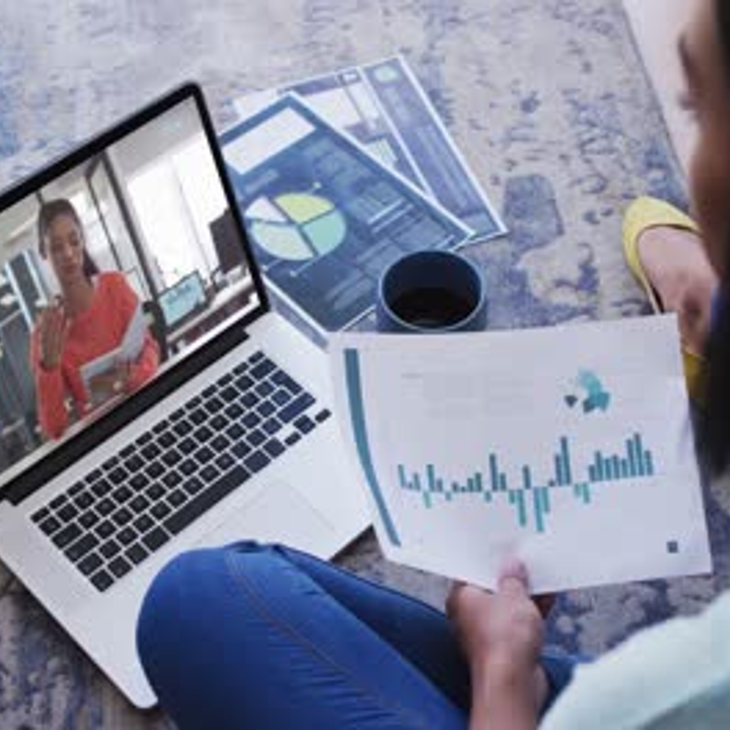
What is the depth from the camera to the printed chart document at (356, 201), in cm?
121.8
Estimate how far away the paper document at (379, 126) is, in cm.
129.5
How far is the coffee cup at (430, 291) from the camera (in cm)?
100.1
